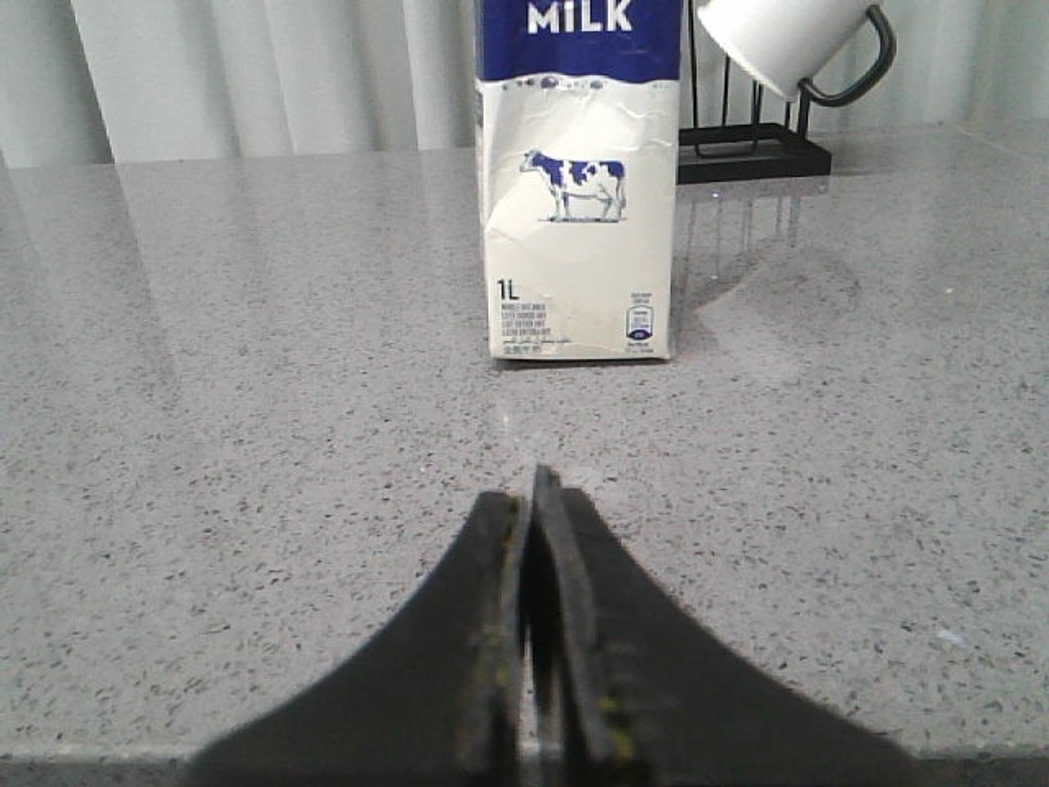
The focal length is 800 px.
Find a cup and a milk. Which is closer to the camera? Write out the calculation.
Cup: pixel (781, 40), depth ≈ 51.4 cm
Milk: pixel (577, 74), depth ≈ 28.1 cm
Compare the depths: 28.1 < 51.4
Closer to the camera: milk
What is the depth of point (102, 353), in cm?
37.5
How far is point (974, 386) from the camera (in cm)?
30.0
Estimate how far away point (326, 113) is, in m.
0.74
